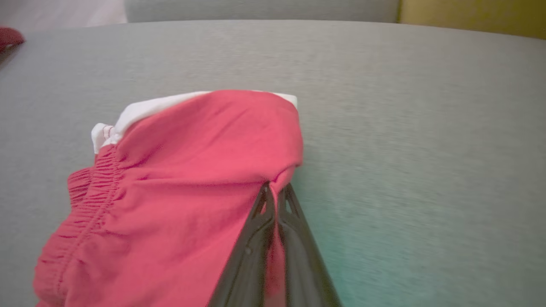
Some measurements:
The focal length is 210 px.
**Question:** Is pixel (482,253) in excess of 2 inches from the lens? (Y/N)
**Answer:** Y

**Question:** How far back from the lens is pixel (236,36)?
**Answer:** about 0.251 metres

